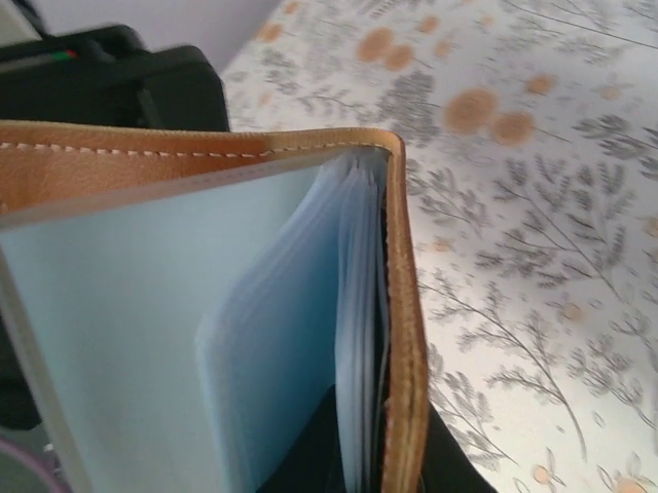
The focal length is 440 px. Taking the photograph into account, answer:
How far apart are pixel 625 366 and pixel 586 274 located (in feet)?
0.18

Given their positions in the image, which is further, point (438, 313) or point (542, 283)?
point (438, 313)

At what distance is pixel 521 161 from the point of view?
0.953 feet

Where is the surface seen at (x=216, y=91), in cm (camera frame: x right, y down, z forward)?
(-3.3, -4.5, 13.4)

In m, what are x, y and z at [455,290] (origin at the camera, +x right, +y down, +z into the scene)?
(0.084, 0.029, 0.285)

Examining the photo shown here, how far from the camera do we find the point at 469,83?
342 millimetres

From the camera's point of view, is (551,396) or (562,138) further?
(562,138)

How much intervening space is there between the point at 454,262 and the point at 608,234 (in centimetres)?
9.4

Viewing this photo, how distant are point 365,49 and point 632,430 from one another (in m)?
0.38

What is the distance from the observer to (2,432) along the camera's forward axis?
0.35 m

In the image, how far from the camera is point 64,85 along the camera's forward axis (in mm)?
120

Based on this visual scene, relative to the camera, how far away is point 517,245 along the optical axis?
27.1 cm

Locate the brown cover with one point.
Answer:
(402, 339)

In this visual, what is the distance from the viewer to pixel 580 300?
23.8cm

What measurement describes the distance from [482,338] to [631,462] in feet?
0.32

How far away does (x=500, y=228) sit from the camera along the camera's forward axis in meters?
0.28

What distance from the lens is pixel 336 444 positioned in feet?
0.22

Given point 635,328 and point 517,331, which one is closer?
point 635,328
